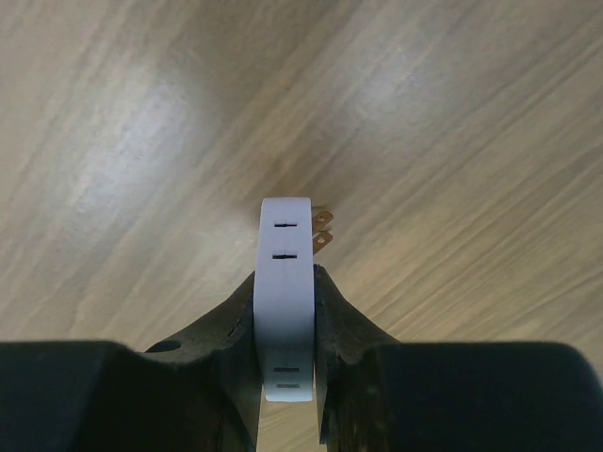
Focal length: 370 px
length estimate for the long white power strip:
7.1 centimetres
camera range to the long white power strip:
11.3 centimetres
the long white power strip span across:
1.8 centimetres
